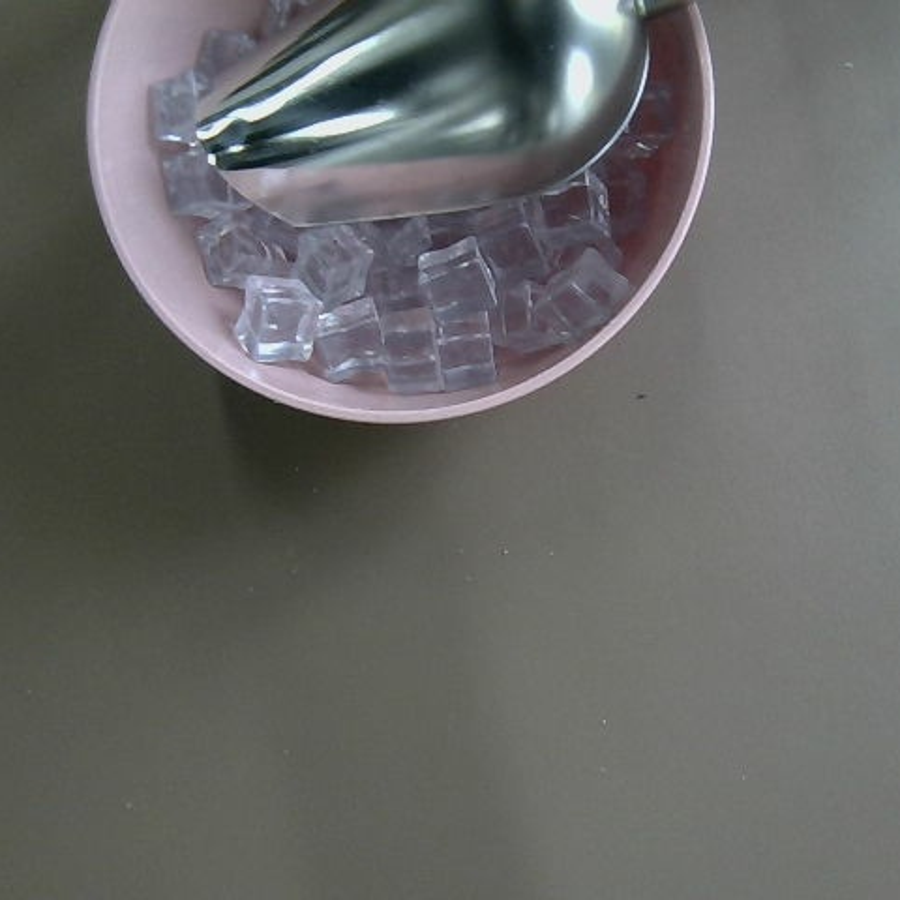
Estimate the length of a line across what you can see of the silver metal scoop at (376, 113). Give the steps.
Actual size ≈ 14.4 cm
Endpoints: (195, 113), (632, 113)
Size in pixels = 632 - 195 = 437 px
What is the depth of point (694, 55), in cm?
26.5
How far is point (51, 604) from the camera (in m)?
0.364
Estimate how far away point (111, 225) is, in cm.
27.1
